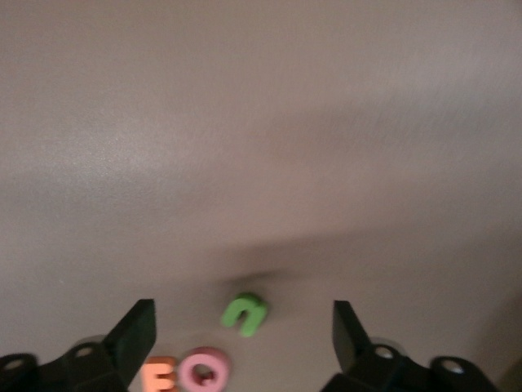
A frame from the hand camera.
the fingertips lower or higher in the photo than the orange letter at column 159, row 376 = Higher
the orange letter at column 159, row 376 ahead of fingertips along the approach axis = 2 in
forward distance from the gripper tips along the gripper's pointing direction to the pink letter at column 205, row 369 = 2 in
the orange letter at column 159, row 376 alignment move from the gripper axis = Left 2 in, down 3 in
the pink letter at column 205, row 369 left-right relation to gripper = Left
